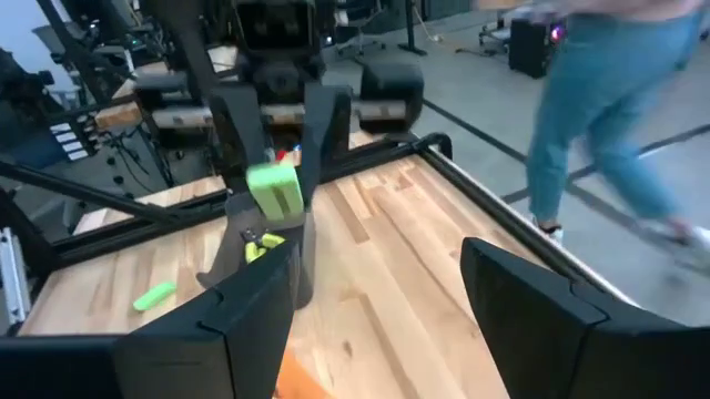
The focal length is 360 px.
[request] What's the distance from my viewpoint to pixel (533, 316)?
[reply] 7 cm
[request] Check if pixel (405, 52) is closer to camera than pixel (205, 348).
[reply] No
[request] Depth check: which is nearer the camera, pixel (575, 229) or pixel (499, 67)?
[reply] Pixel (575, 229)
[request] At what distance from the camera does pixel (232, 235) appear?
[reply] 57 cm
